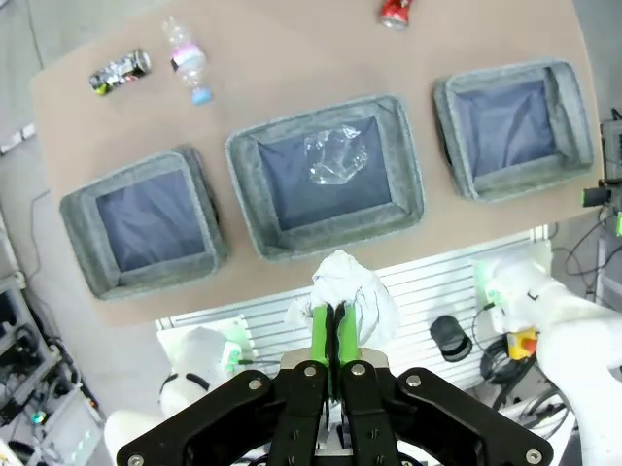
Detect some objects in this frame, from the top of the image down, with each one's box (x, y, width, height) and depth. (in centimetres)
clear plastic bottle: [163, 17, 49, 88]; 50.3 cm
black beverage can: [89, 49, 62, 47]; 49.9 cm
gray fabric basket: [434, 60, 161, 142]; 57.6 cm
gray fabric basket: [226, 95, 199, 166]; 62.3 cm
clear plastic wrapper: [304, 124, 64, 60]; 59.3 cm
gray fabric basket: [60, 147, 167, 153]; 62.4 cm

